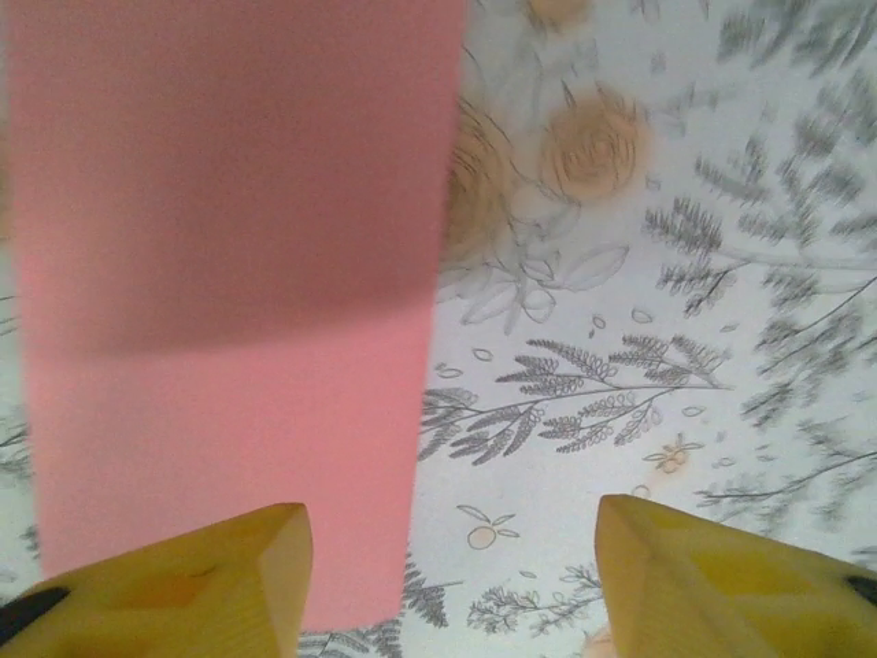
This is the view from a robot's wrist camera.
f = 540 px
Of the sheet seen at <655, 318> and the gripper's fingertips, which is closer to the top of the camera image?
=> The sheet seen at <655, 318>.
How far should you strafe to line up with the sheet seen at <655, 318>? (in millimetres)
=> Right: 60 mm.
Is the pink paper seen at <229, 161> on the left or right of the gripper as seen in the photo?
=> Left.
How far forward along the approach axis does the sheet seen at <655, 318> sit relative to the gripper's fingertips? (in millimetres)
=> 71 mm.
